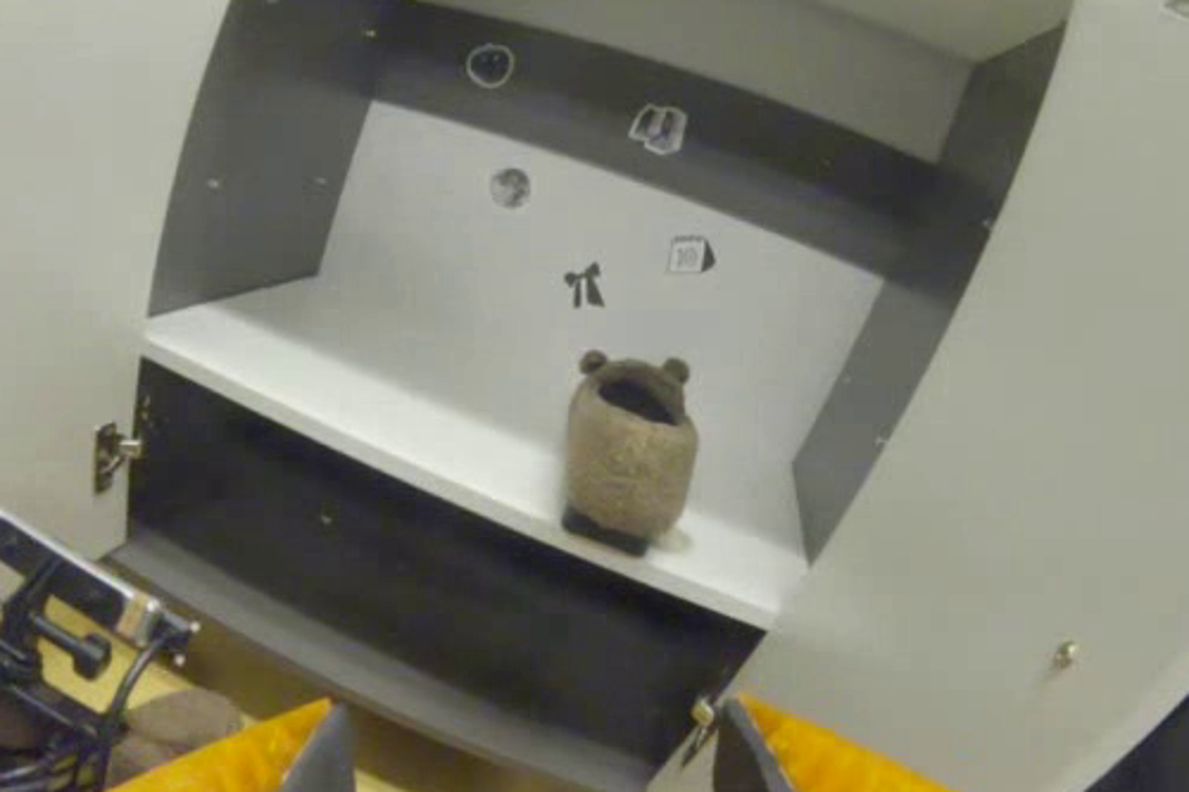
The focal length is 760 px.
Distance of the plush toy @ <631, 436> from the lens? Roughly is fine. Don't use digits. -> forty centimetres
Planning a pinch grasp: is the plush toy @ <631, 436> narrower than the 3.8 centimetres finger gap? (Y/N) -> N
